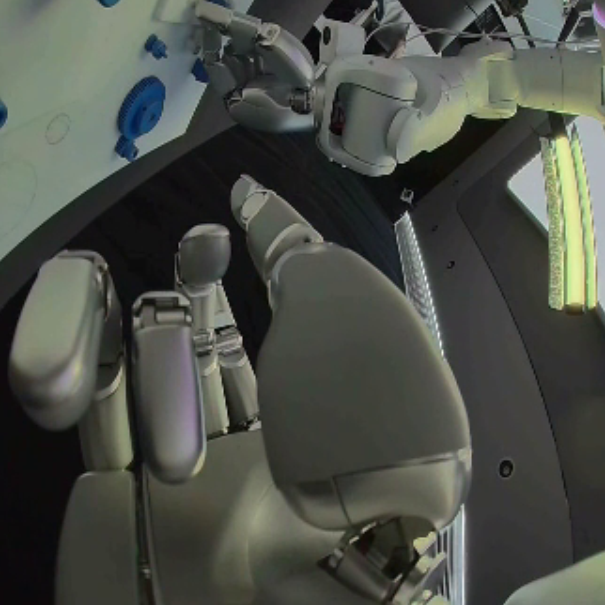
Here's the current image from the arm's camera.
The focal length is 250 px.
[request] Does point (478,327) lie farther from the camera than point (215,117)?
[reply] Yes
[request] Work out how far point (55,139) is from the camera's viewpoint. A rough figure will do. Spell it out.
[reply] Twelve centimetres
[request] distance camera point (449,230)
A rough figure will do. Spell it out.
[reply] Two hundred eight centimetres
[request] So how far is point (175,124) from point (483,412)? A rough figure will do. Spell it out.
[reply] One hundred seventy-one centimetres
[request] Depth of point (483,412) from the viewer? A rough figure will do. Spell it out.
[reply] One hundred twenty-three centimetres
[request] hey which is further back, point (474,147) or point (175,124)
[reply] Point (474,147)
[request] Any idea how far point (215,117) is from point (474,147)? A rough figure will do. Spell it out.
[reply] Two hundred eighty-seven centimetres
